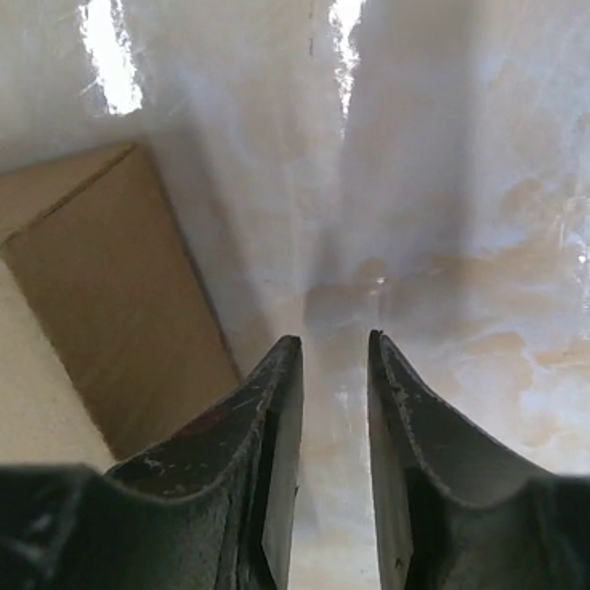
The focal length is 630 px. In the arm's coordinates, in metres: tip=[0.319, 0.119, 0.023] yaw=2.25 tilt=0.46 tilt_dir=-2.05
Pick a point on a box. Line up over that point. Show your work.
Box: pixel (24, 316)
Where the gripper would land: (343, 324)
Error right in the picture: about -0.044 m
Error up in the picture: about 0.028 m
Picture right, in the arm's axes = (cos(yaw), sin(yaw)) = (cos(2.25), sin(2.25)) = (-0.628, 0.778)
Picture up, in the arm's axes = (-sin(yaw), cos(yaw)) = (-0.778, -0.628)
Move = error right * picture right + error up * picture up = -0.044 * (-0.628, 0.778) + 0.028 * (-0.778, -0.628) = (0.006, -0.052) m
Goal = tip + move = (0.319, 0.119) + (0.006, -0.052) = (0.325, 0.067) m
Length of the move = sqrt(0.006^2 + (-0.052)^2) = 0.052 m
Lined up before moving (within 0.02 m)? 0.052 >= 0.02, so no
